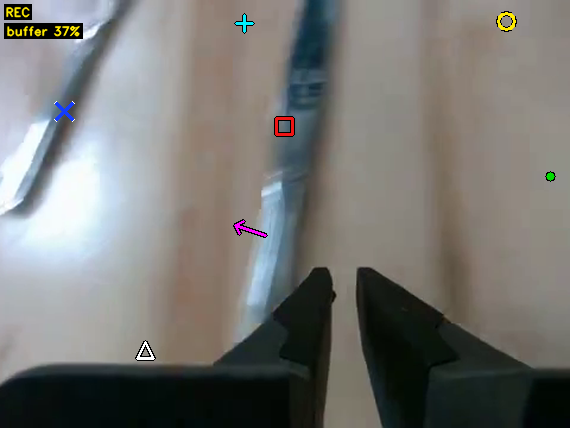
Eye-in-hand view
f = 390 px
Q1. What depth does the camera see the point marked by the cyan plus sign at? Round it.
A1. around 19 cm

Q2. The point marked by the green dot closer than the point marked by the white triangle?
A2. yes

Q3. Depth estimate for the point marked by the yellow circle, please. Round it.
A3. around 15 cm

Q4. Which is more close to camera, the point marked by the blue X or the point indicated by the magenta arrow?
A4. the point indicated by the magenta arrow

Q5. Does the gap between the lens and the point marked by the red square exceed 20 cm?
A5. no

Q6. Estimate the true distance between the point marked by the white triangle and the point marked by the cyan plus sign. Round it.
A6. around 15 cm

